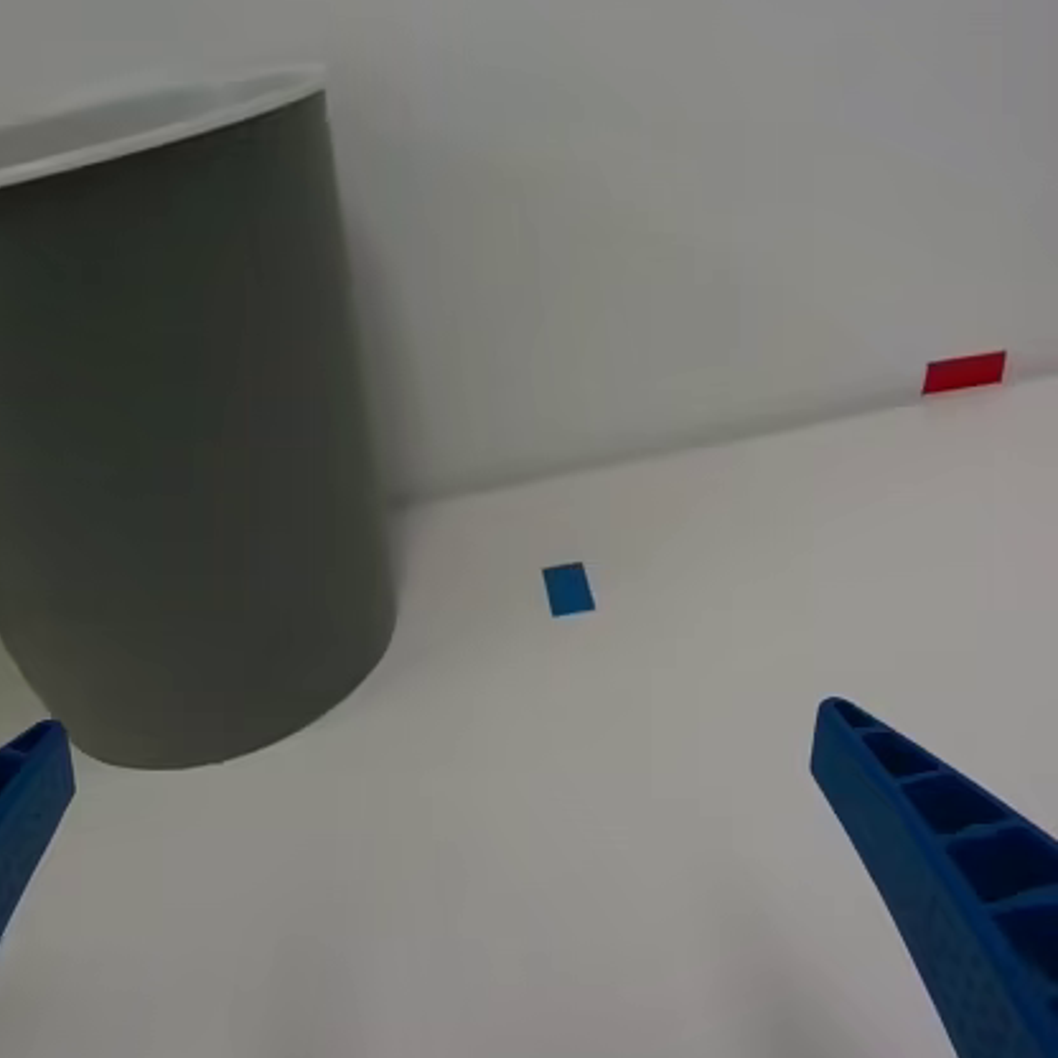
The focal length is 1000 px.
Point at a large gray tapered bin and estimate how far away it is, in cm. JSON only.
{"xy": [146, 448], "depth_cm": 31.5}
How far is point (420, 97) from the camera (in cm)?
44.5
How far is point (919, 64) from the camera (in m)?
0.461
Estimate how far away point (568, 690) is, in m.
0.386
